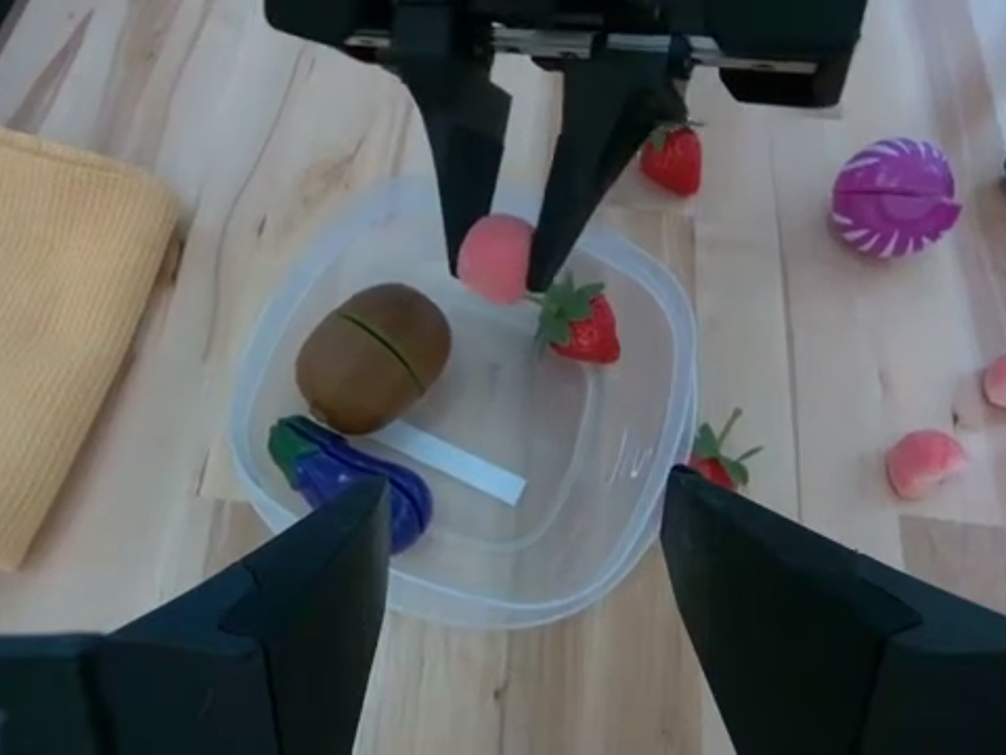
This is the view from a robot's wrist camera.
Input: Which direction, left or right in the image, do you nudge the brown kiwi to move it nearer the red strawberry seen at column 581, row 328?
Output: right
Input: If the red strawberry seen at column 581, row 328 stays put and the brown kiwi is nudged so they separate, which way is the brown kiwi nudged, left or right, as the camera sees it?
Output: left
